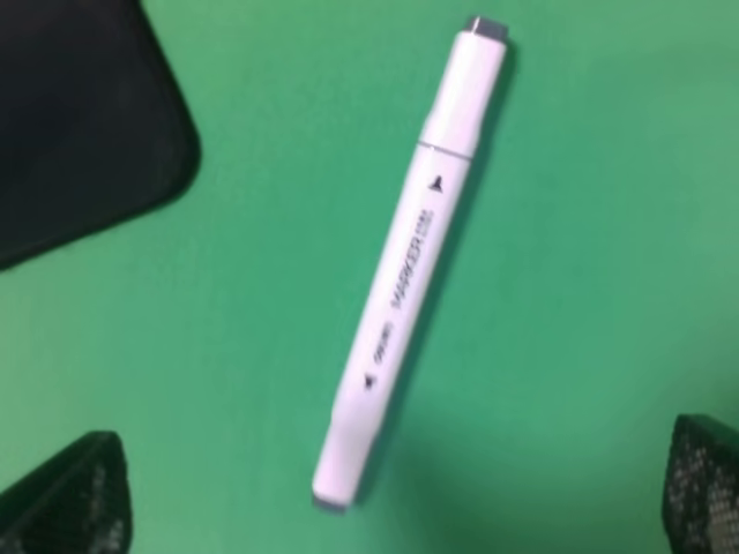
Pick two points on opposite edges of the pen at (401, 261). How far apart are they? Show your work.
Actual size ≈ 1.5 cm
Edge pixels: (382, 255), (432, 272)
Apparent size = √((432 - 382)² + (272 - 255)²) = 53 px
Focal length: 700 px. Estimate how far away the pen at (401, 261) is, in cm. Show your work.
Distance = focal length × actual size / apparent size = 700 × 1.5 / 53 = 19.8 cm
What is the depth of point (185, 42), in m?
0.209
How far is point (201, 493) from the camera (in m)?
0.235
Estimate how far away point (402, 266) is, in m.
0.205
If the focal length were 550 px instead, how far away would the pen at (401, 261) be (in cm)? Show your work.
Distance = focal length × actual size / apparent size = 550 × 1.5 / 53 = 15.6 cm
